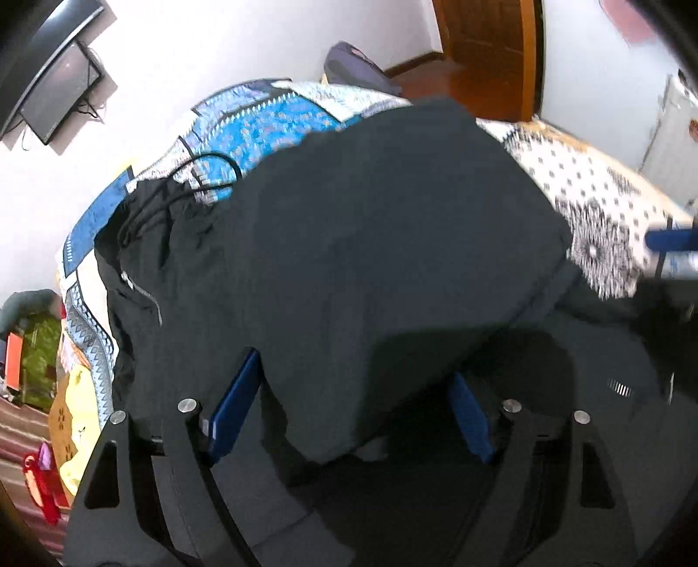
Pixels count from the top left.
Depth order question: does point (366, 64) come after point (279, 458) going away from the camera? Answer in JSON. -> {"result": true}
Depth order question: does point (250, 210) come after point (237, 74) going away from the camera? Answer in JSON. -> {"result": false}
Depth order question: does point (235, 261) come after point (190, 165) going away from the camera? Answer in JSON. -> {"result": false}
